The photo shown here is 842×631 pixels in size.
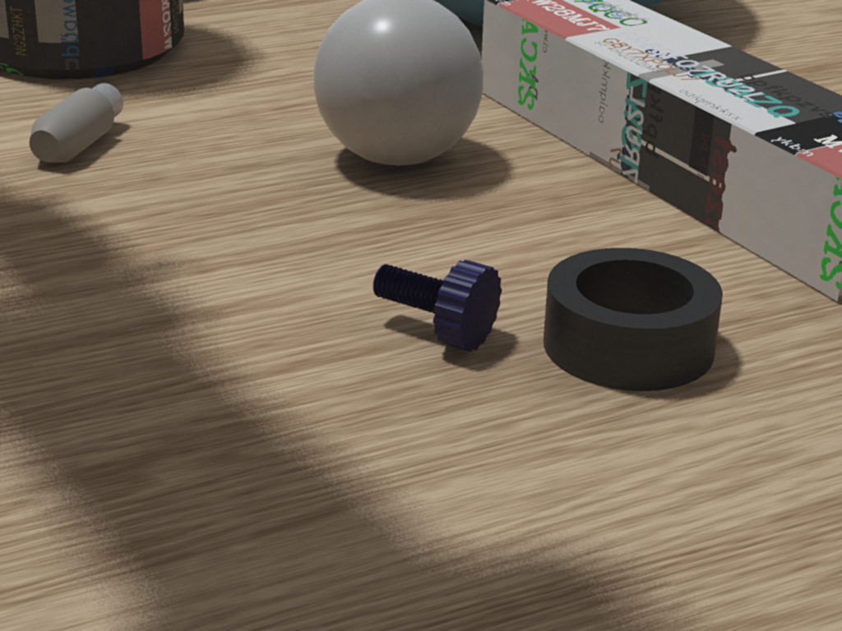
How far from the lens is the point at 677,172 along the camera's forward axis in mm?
507

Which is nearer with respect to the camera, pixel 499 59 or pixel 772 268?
pixel 772 268

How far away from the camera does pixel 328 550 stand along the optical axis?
1.135 feet

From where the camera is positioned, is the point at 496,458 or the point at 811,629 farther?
the point at 496,458

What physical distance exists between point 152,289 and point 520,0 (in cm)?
20.6

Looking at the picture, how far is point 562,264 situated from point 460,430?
66 millimetres

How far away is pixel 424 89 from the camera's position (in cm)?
50.2

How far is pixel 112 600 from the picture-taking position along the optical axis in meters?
0.33

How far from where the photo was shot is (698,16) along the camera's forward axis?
69.4cm

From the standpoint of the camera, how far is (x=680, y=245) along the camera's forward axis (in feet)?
1.60

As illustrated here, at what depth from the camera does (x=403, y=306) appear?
0.45m

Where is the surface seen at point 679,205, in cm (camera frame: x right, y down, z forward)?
(8.5, -3.6, 51.0)

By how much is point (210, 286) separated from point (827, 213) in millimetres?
182

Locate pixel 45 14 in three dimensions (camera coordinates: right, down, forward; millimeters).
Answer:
(-142, -114, 585)

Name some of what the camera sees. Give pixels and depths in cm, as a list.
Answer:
- plug [75, 123]: 52.6 cm

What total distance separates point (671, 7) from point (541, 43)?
16.8cm

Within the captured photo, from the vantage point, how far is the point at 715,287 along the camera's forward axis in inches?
16.60

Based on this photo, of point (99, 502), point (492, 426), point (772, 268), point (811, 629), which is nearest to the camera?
point (811, 629)
